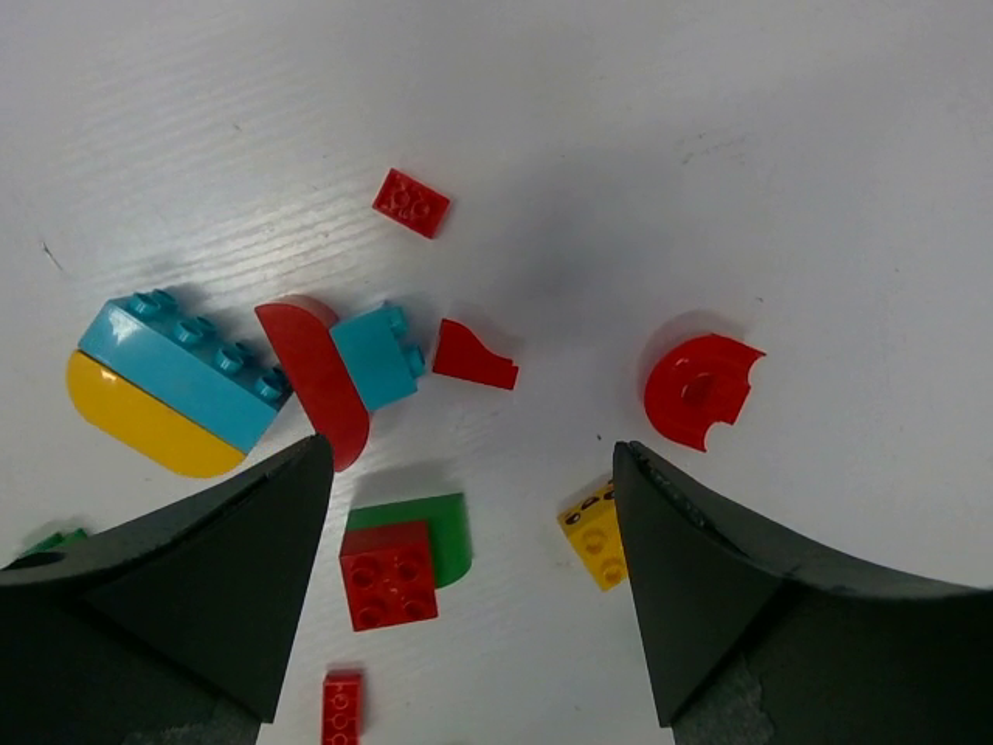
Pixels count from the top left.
If an outpainting tool extended the scene outward past the yellow brick at (587, 523), away from the teal-blue brick at (174, 356), which border would grow, left or right?
Answer:
right
To tow the teal-blue brick at (174, 356) over to the yellow brick at (587, 523), which way should the robot drag it, right or left?
Answer:
right
